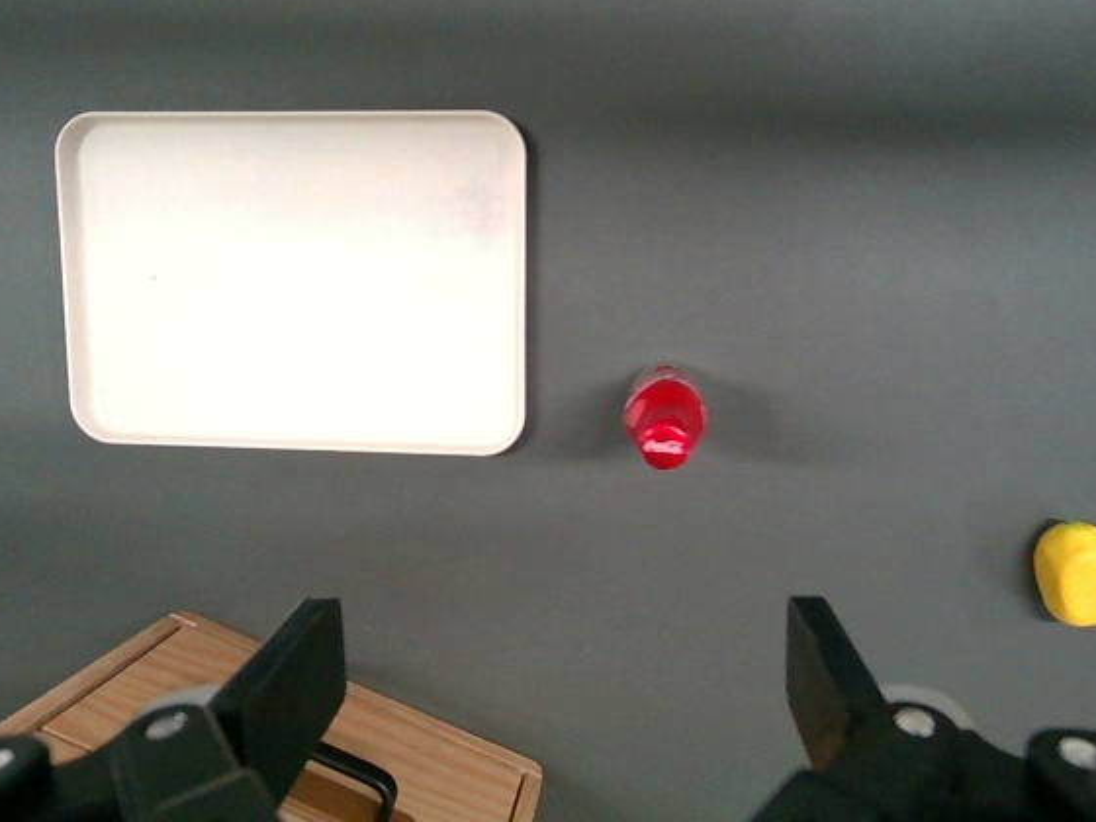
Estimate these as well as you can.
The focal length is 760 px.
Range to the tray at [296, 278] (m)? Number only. 0.599
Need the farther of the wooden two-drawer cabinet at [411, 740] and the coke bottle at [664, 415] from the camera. wooden two-drawer cabinet
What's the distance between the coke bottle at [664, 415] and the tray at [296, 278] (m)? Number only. 0.339
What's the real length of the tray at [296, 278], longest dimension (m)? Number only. 0.379
